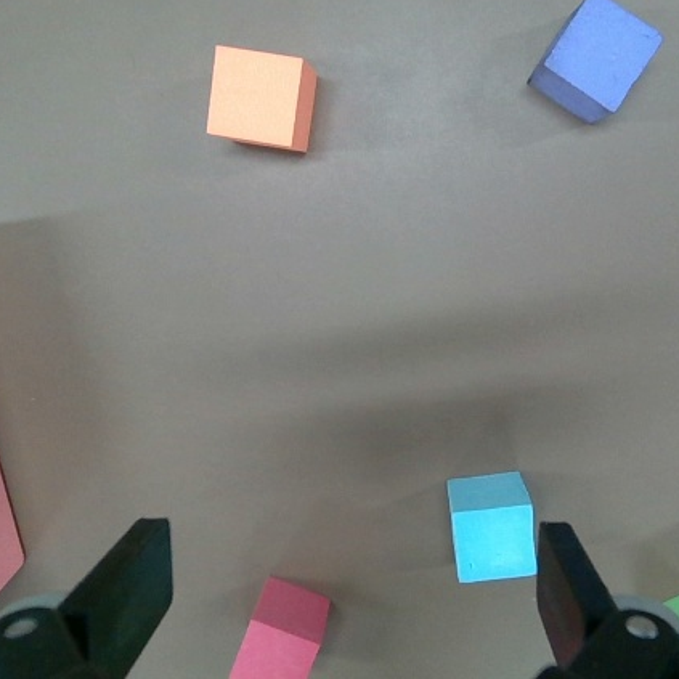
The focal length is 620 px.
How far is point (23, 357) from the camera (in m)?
0.521
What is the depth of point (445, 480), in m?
0.528
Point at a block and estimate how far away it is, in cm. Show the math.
Position in the image: (604, 48)
Endpoints: (559, 34), (633, 84)
Span in pixels = √((633 - 559)² + (84 - 34)²) = 89 px
Real span ≈ 6.1 cm
Depth = focal length · real span / span in pixels = 620 · 6.1 / 89 = 42.5 cm
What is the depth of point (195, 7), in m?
0.474
